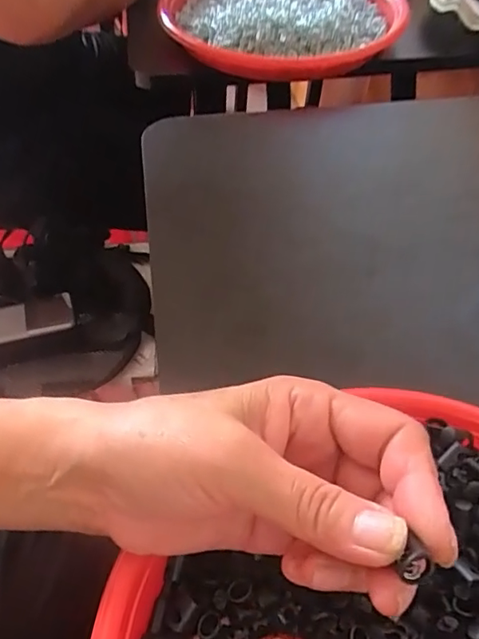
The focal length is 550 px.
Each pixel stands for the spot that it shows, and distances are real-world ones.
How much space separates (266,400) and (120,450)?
54 mm

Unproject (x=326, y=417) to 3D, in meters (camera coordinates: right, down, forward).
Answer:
(0.030, 0.035, 0.194)

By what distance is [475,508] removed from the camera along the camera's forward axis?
233 millimetres

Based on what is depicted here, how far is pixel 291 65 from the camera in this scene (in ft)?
1.612

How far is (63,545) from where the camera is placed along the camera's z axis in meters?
0.444

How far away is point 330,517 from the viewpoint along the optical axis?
0.166 m

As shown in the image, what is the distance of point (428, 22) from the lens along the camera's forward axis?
1.918 ft

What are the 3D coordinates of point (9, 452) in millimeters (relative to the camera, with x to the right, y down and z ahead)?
(-95, 55, 219)

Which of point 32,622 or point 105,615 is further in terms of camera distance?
point 32,622

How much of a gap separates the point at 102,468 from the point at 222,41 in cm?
44.6

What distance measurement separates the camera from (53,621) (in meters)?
0.437

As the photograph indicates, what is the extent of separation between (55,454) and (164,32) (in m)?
0.451

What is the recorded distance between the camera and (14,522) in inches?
9.06

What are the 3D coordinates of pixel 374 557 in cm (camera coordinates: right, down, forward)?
(3.8, 6.8, 15.7)

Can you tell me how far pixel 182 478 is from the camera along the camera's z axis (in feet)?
0.569

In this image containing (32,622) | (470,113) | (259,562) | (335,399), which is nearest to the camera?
(335,399)

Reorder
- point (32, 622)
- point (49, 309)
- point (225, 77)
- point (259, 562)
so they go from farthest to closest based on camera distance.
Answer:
1. point (49, 309)
2. point (225, 77)
3. point (32, 622)
4. point (259, 562)

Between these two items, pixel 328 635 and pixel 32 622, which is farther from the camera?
pixel 32 622

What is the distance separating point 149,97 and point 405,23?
10.01 inches

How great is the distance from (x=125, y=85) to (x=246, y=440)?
1.544 feet

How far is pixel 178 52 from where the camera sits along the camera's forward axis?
51.7 cm

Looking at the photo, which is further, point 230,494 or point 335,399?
point 335,399
